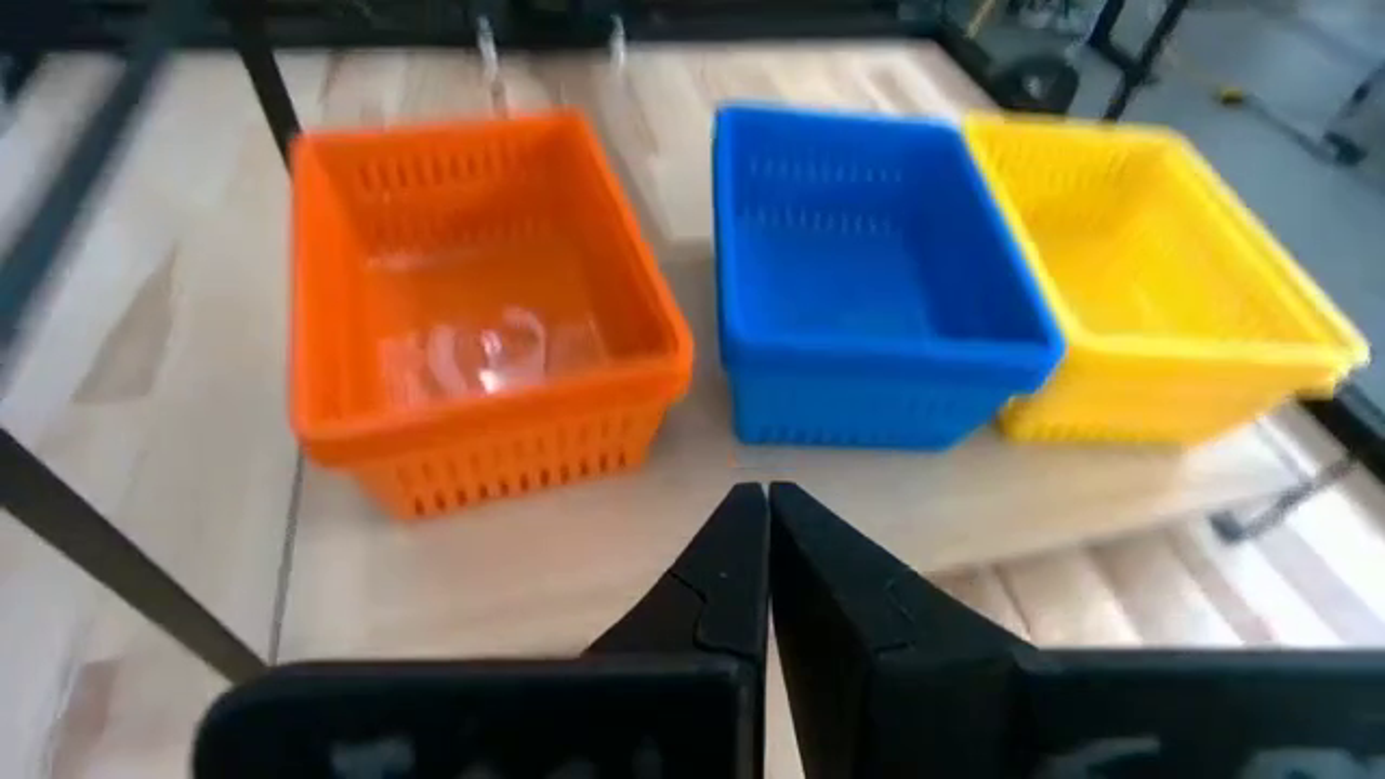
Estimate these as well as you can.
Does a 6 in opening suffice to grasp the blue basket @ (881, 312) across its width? yes
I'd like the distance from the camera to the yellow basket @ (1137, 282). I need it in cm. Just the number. 34.8
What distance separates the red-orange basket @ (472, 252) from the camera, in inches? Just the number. 12.8
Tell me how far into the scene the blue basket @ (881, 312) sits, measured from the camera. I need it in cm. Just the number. 32.3
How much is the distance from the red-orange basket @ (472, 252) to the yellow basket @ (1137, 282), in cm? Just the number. 32.3
